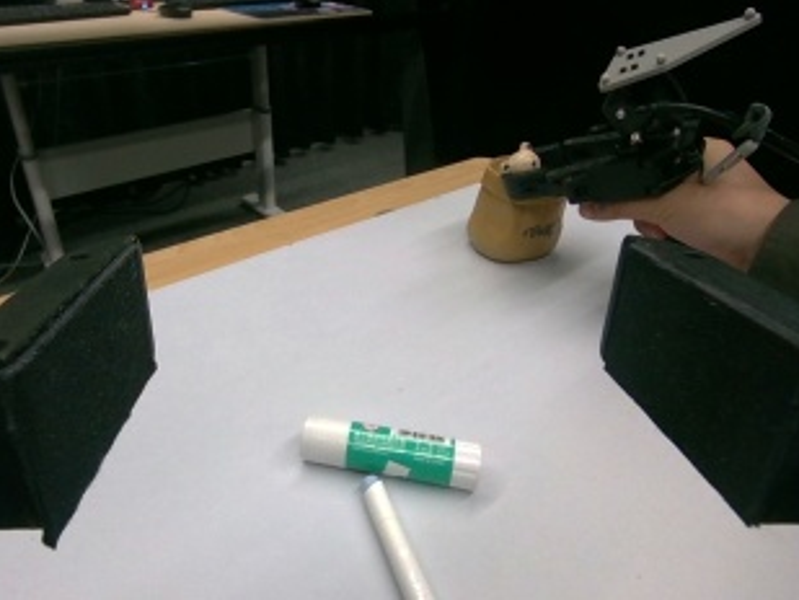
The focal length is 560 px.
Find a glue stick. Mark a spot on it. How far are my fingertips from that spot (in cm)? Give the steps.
Where the fingertips would meet: pixel (388, 299), depth: about 11.2 cm
Glue stick: pixel (355, 446), depth: about 30.2 cm
Ahead = object depth - fingertip depth = 30.2 - 11.2 = 19.0 cm
Right of the fingertips: about -0.1 cm
Down from the fingertips: about 8.2 cm
Distance = sqrt(ahead^2 + right^2 + down^2) = sqrt(19.0^2 + (-0.1)^2 + 8.2^2) = 20.7 cm
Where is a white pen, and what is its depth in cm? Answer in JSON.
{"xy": [378, 495], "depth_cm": 28.9}
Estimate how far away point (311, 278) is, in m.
0.489
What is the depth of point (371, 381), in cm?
37.7
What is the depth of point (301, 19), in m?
1.343
